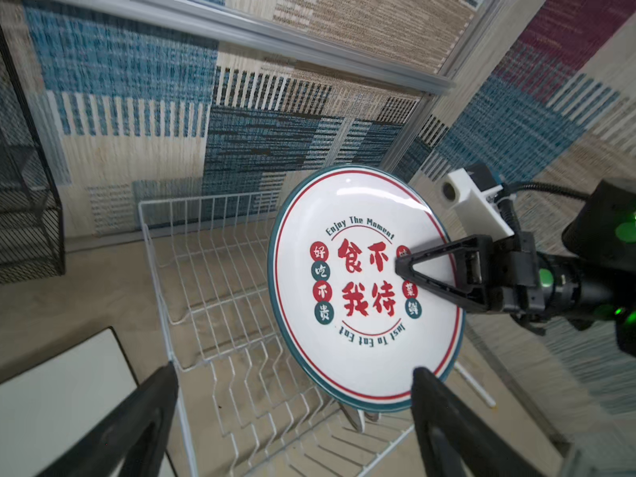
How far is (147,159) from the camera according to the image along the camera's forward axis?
0.439 meters

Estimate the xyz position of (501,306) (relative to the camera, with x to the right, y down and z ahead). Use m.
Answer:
(0.152, 0.053, 0.242)

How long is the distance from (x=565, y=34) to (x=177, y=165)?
76.5 cm

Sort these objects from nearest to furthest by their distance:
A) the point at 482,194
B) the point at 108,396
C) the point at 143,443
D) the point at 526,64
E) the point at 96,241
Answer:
the point at 143,443 → the point at 482,194 → the point at 108,396 → the point at 96,241 → the point at 526,64

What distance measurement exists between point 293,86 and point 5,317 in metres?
0.567

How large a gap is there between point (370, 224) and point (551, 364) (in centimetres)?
64.9

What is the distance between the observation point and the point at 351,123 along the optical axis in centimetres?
65.9

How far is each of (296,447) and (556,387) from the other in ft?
1.974

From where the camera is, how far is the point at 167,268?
484mm

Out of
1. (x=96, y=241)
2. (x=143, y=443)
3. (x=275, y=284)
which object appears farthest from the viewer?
(x=96, y=241)

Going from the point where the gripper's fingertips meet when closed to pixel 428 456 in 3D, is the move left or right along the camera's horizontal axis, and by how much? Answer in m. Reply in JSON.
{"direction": "right", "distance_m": 0.047}

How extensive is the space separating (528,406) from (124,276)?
0.917m

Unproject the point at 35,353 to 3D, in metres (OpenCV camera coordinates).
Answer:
(-0.387, 0.148, 0.332)

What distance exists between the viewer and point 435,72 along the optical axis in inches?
26.49

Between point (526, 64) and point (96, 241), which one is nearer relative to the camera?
point (96, 241)

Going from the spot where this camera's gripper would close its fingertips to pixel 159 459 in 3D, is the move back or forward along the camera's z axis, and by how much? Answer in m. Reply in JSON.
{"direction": "back", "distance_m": 0.019}

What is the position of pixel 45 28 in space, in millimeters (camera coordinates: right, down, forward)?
(-310, -224, 266)

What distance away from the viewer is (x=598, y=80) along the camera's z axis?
0.518 meters

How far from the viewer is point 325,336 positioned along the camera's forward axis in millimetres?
226

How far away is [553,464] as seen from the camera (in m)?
0.597

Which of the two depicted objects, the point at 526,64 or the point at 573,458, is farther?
the point at 573,458

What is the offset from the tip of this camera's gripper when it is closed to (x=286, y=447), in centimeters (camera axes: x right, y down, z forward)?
(-3.8, 23.3, 29.5)

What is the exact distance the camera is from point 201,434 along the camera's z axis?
0.365 meters

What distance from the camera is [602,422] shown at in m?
0.604

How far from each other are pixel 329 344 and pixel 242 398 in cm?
27.5

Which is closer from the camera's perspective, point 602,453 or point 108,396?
point 108,396

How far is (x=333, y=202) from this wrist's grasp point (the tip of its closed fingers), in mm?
180
